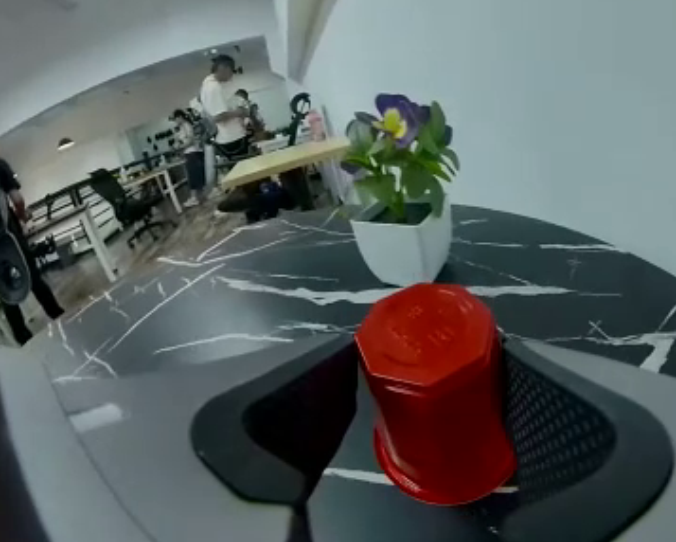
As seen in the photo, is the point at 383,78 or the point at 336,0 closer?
the point at 383,78

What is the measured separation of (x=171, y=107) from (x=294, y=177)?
13.218 feet

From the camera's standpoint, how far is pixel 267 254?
395 mm

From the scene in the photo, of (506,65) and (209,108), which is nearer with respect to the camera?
(506,65)

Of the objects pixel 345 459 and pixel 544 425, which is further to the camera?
pixel 345 459

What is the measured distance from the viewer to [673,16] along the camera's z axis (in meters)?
0.056

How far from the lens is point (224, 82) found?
2255mm

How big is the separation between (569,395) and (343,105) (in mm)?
1495

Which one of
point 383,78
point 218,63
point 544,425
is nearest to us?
point 544,425

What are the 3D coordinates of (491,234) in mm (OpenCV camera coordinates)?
(159, -34, 269)

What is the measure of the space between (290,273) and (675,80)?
41.9 cm

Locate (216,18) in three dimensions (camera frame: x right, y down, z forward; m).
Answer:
(-1.828, -3.030, 2.845)

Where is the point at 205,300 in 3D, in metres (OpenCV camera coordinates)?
(-0.151, 0.036, 0.338)

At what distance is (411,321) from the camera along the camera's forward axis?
0.326 feet

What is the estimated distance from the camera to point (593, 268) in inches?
6.85

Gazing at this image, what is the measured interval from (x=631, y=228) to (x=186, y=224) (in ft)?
13.874

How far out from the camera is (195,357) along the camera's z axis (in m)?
0.258

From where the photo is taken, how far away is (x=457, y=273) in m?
0.237

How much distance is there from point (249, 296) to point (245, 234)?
20.4 cm

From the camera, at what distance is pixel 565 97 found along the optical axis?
199 mm

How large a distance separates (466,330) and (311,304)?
0.196 m

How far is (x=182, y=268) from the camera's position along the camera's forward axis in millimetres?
440

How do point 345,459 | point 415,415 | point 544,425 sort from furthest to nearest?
point 345,459, point 415,415, point 544,425
